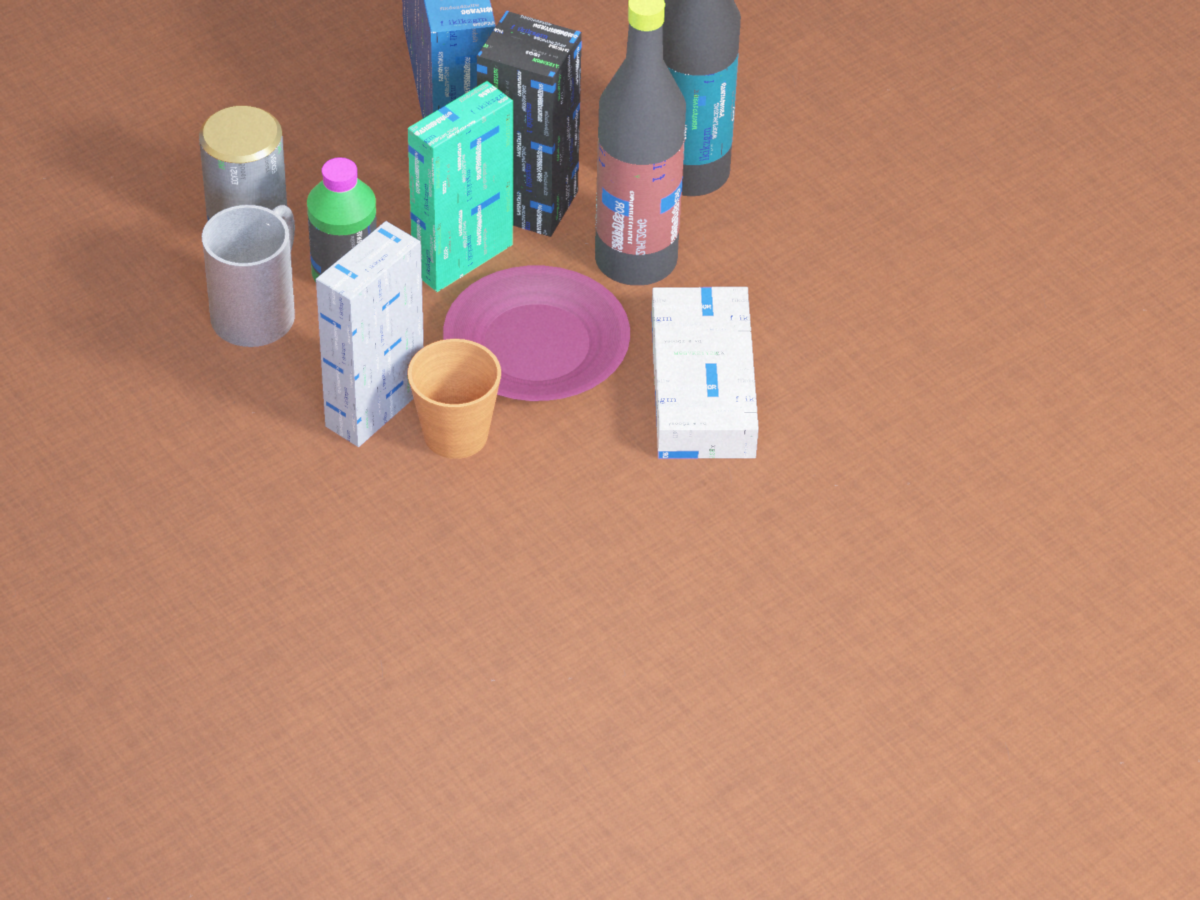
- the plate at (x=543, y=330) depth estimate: 2.9 m
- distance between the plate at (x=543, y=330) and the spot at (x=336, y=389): 0.2 m
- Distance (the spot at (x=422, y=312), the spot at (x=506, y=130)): 0.2 m
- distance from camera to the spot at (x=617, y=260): 2.9 m
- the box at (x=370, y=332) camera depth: 2.7 m
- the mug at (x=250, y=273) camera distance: 2.8 m
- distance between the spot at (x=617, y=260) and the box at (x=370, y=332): 0.3 m
